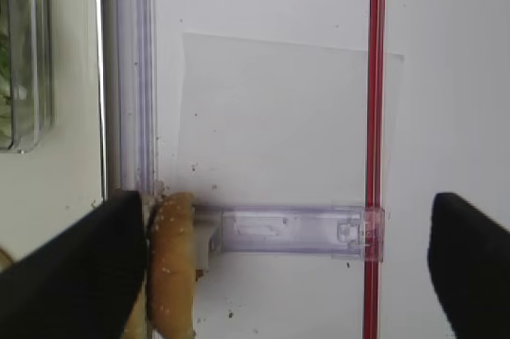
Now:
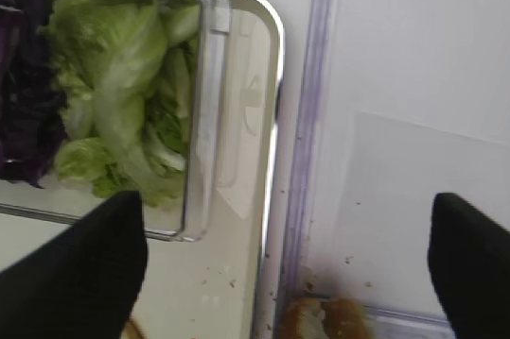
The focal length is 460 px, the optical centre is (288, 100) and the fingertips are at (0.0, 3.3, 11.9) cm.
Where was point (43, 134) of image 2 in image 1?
out of view
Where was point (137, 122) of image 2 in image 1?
out of view
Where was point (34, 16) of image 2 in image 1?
out of view
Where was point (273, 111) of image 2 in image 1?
[100, 41]
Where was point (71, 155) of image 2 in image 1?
out of view
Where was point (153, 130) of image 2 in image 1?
out of view
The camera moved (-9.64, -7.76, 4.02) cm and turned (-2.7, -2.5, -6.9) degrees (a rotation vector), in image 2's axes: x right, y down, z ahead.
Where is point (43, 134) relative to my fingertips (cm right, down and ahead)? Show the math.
In image 1: out of view, so can't triangulate
Estimated depth ≈ 27.7 cm
Right of the camera ≈ -14.5 cm
Down from the camera ≈ 2.0 cm
Offset = (right, down, depth) − fingertips = (-14.5, 2.0, 27.7) − (0.0, 3.3, 11.9) = (-14.5, -1.3, 15.8) cm
Between the fingers? no
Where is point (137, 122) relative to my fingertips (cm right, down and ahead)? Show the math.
In image 1: out of view, so can't triangulate
Estimated depth ≈ 25.2 cm
Right of the camera = (x − centre x) × depth ÷ focal length = (137 − 288) × 25.2 ÷ 460 = -8.3 cm
Down from the camera = (y − centre y) × depth ÷ focal length = (122 − 100) × 25.2 ÷ 460 = 1.2 cm
Offset = (right, down, depth) − fingertips = (-8.3, 1.2, 25.2) − (0.0, 3.3, 11.9) = (-8.3, -2.1, 13.3) cm
Between the fingers? no
